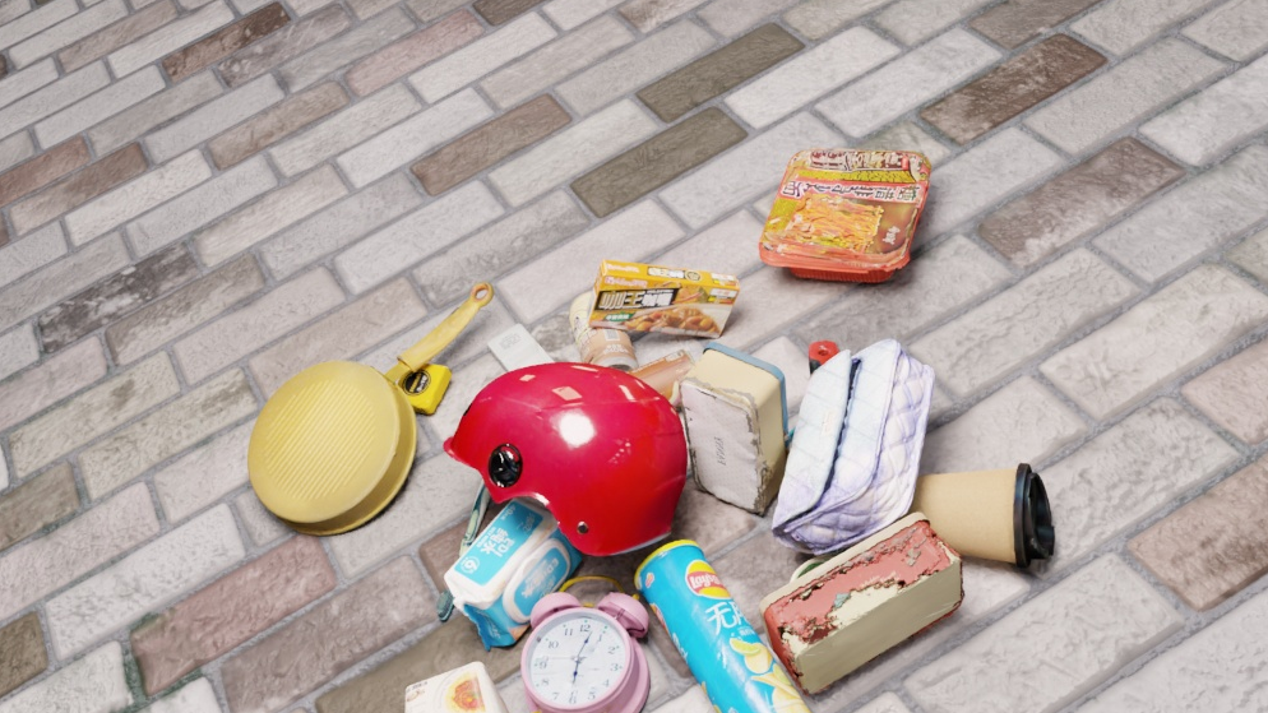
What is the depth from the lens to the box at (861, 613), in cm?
99.4
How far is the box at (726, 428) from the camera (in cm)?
110.7
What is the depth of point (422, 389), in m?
1.332
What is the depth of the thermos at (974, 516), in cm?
105.1
